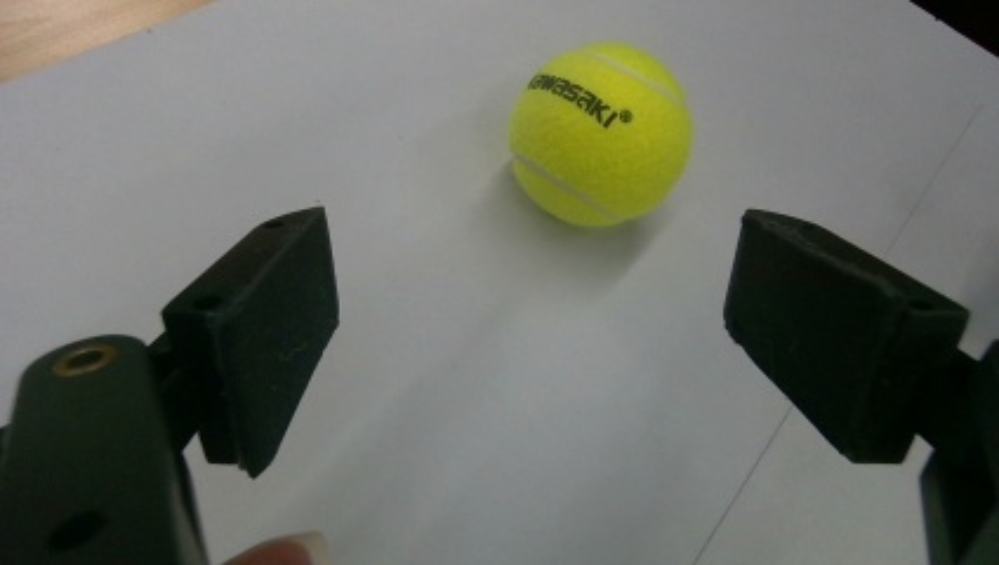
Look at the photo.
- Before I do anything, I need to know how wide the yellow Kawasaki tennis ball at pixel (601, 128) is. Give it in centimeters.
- The yellow Kawasaki tennis ball at pixel (601, 128) is roughly 6.2 cm across.
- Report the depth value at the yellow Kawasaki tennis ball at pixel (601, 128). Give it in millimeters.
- Relative to the camera, the yellow Kawasaki tennis ball at pixel (601, 128) sits at a depth of 164 mm.
